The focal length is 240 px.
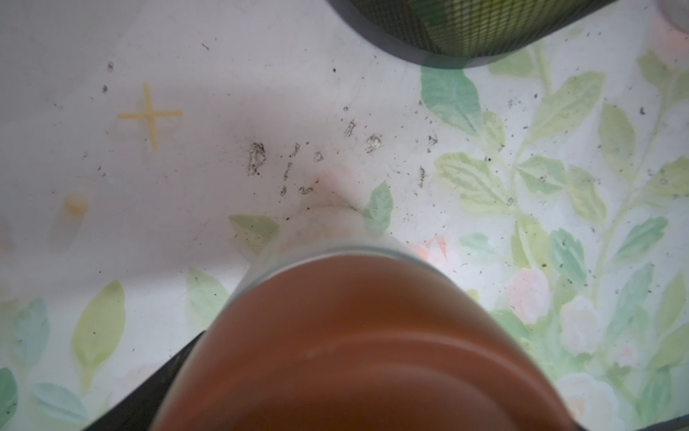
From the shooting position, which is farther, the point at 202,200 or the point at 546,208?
the point at 546,208

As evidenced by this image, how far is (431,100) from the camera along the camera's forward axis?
0.15 m

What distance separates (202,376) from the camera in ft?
0.18

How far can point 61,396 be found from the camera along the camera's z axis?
14.4 cm

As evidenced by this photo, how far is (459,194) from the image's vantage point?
0.15 metres

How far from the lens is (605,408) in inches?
7.30

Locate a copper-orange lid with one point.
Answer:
(358,343)

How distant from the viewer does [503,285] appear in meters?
0.16

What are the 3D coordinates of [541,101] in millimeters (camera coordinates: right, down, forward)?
(129, -63, 152)

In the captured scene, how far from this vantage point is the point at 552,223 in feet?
0.53

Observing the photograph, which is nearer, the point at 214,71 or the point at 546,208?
the point at 214,71

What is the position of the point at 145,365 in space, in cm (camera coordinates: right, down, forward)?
(-11.6, 8.9, 14.6)

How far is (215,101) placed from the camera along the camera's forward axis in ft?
0.44

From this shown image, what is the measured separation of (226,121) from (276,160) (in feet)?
0.11

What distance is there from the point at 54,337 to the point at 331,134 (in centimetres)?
19.4

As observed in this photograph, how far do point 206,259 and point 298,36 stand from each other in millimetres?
131

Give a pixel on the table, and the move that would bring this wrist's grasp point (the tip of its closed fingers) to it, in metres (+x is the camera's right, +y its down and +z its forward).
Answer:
[261,160], offset (-0.044, -0.077, 0.045)

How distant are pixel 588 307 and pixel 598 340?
0.089 ft
